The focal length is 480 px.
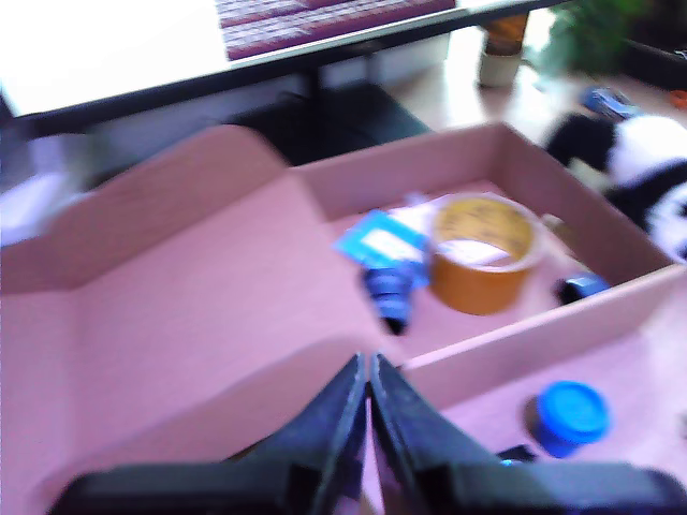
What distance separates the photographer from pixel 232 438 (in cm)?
25.9

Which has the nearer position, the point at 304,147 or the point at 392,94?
the point at 304,147

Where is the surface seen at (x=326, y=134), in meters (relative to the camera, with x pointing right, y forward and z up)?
(-0.032, 0.540, 0.148)

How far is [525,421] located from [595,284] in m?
0.119

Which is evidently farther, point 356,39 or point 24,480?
point 356,39

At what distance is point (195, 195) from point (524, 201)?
0.288 meters

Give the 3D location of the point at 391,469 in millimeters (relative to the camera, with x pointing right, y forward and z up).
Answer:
(7, 97, -40)

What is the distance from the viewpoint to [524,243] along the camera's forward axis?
0.385 metres

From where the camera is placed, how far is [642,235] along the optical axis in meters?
0.341

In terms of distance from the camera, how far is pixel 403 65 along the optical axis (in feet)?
2.097

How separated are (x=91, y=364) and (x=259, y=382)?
172 millimetres

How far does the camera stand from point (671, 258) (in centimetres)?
32.5

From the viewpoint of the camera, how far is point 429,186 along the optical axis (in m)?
0.461

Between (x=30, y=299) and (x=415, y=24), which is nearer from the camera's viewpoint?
(x=30, y=299)

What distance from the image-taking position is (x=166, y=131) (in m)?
0.517

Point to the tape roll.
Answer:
[483, 253]

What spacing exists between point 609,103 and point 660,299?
33.0cm

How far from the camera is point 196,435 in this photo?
24.9 centimetres

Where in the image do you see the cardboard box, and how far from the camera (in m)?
[600, 231], 0.376 m
